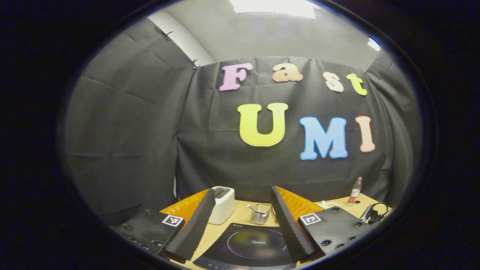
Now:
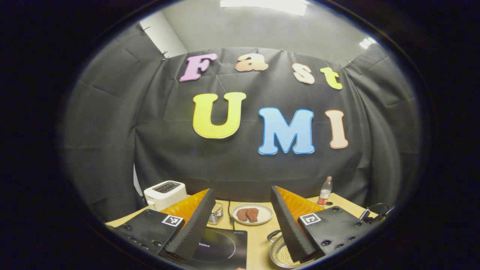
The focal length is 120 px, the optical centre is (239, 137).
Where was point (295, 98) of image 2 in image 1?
[329, 107]
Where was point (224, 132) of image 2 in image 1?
[271, 141]
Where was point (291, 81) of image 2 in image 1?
[324, 91]
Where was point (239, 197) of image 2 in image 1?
hidden
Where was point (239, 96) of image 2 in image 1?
[281, 106]
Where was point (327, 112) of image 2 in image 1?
[357, 119]
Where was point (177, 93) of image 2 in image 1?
[218, 102]
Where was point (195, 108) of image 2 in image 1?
[240, 118]
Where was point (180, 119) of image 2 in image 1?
[226, 127]
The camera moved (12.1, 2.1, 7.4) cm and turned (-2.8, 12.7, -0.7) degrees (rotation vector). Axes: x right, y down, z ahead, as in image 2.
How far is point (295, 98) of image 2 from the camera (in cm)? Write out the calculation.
In image 1: (329, 107)
Lens distortion: too large to triangulate
Depth by eye ≈ 72.0 cm
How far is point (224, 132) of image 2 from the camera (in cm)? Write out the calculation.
In image 1: (271, 141)
Lens distortion: small
Without the rotation = (271, 141) rotated by (2.8, -12.7, 0.7) degrees = (244, 135)
Shift in x = 244 − 224 = 20 px
Pixels from centre = 244 − 239 = 5 px
Depth = (focal length × move right − pixels from centre × move ahead) / shift = (120 × 12.1 − 5 × 7.4) / 20 = (1452 − 37) / 20 = 1415 / 20 = 70.8 cm
